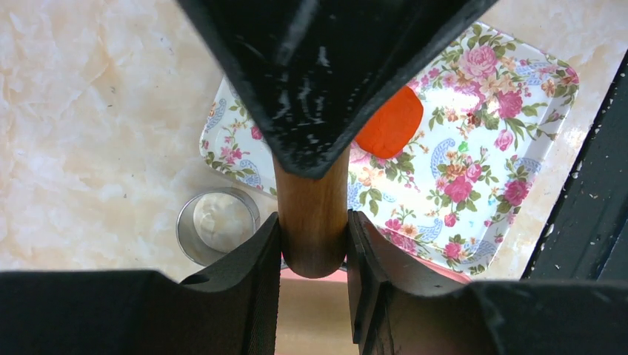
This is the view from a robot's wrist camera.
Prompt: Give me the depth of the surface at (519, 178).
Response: 30.2 centimeters.

